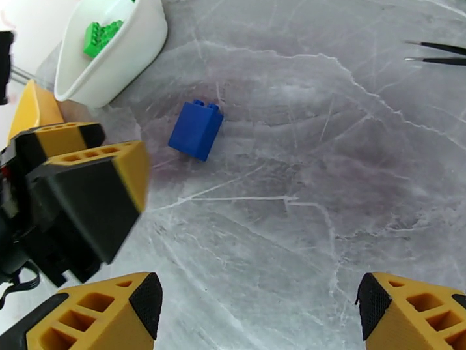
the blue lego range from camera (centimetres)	20.4
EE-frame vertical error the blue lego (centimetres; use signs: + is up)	+1.2
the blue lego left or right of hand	left
